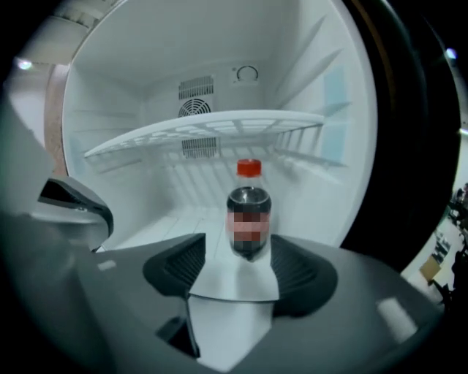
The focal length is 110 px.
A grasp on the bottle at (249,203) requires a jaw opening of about 5.2 cm.
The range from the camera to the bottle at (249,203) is 12.6 cm.
